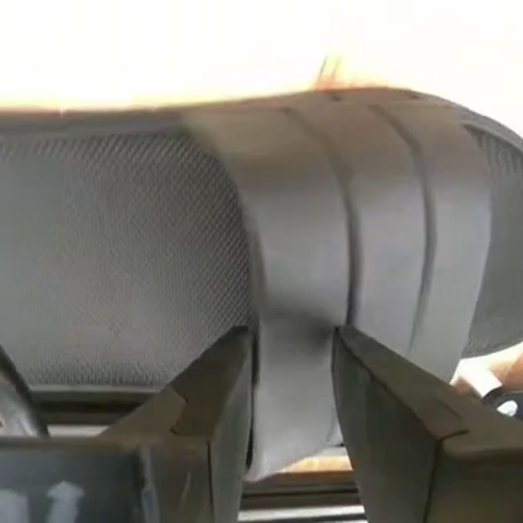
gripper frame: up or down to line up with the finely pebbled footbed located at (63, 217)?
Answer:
It's up.
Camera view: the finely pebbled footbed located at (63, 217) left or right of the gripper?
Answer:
Pretty sure it's left.
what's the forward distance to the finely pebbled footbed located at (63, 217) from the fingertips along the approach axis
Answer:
It's 3.8 centimetres.
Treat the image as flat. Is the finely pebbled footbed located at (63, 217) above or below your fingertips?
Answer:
In the image, the finely pebbled footbed located at (63, 217) is above the fingertips.
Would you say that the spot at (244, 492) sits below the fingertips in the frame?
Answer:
Yes.
